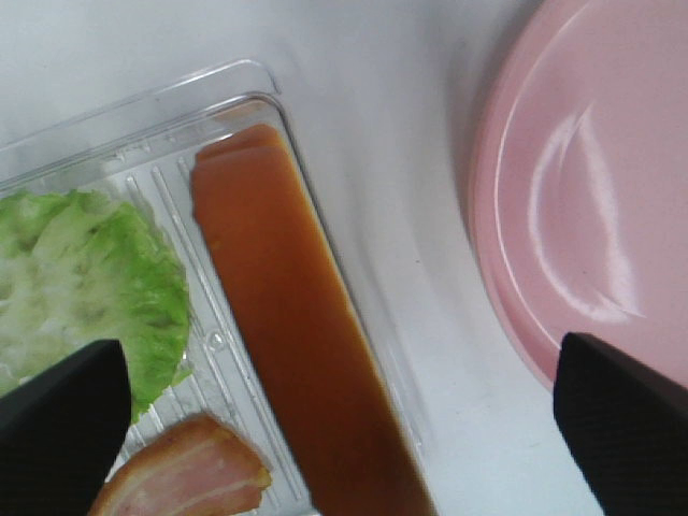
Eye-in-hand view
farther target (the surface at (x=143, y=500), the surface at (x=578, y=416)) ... the surface at (x=143, y=500)
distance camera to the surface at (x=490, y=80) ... 8.3 inches
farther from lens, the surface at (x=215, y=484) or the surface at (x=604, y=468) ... the surface at (x=215, y=484)
